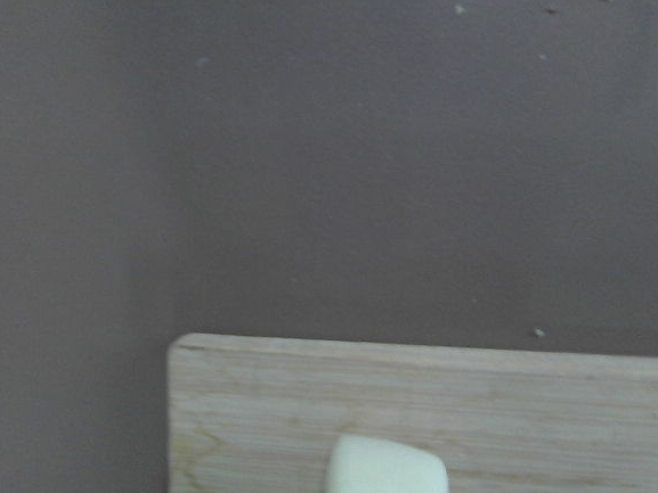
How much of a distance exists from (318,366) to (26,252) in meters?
0.128

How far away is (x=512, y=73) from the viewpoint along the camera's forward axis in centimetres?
18.8

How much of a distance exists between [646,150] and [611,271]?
44mm

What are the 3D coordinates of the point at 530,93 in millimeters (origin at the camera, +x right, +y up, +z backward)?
(72, 55, -187)

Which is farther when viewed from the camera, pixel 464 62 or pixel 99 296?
pixel 99 296

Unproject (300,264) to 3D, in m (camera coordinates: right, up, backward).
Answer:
(-0.011, -0.007, -0.200)

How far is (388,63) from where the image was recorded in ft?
0.629

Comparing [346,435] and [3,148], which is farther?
[3,148]

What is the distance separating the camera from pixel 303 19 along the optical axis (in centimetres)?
19.4

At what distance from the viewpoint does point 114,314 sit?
20.9 cm

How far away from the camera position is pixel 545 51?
0.186 meters

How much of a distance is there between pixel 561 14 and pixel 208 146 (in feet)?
0.448

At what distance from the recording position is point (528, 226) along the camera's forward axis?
0.625 feet

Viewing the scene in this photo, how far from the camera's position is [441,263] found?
7.65 inches

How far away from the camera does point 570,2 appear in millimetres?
184

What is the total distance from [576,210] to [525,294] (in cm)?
3.5

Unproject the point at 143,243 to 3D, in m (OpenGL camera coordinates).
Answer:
(-0.072, 0.001, -0.206)

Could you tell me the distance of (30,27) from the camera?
205mm

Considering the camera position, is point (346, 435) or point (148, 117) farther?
point (148, 117)

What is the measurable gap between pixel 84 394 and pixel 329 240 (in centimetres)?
11.7

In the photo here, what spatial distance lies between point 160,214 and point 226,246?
0.029 meters
